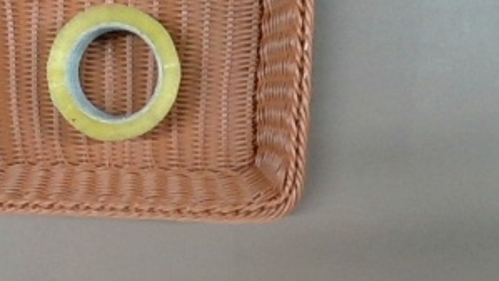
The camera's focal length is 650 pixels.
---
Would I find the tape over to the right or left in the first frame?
left

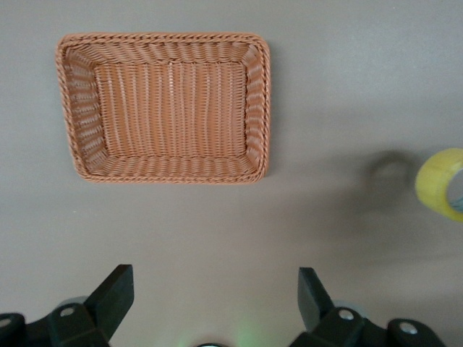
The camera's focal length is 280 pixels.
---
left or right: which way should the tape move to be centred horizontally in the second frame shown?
left

